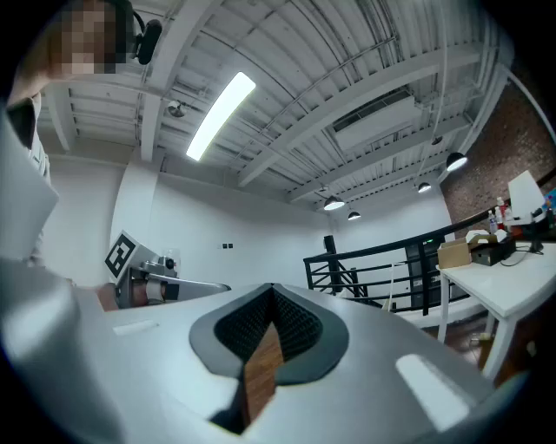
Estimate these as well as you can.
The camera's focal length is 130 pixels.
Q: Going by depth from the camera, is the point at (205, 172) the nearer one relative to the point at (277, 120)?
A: no
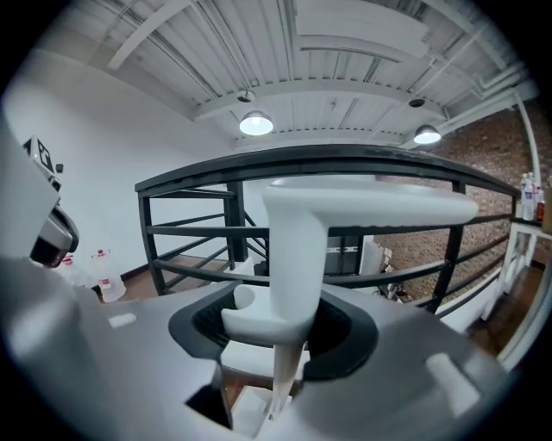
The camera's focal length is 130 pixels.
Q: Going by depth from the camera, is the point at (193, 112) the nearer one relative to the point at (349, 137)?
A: yes
